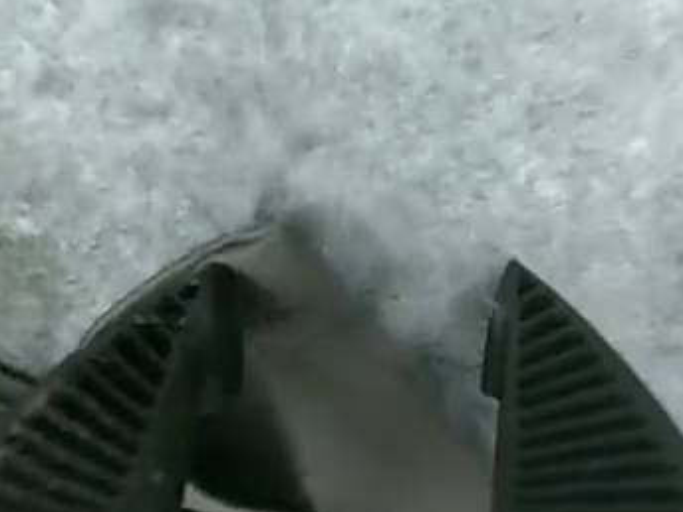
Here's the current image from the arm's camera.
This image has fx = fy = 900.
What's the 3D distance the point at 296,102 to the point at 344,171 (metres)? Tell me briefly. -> Estimated: 0.012 metres.
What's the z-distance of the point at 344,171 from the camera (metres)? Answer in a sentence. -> I'd say 0.119 metres.
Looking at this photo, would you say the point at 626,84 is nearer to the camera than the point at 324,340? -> yes
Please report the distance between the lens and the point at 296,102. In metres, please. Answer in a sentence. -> It's about 0.114 metres away.
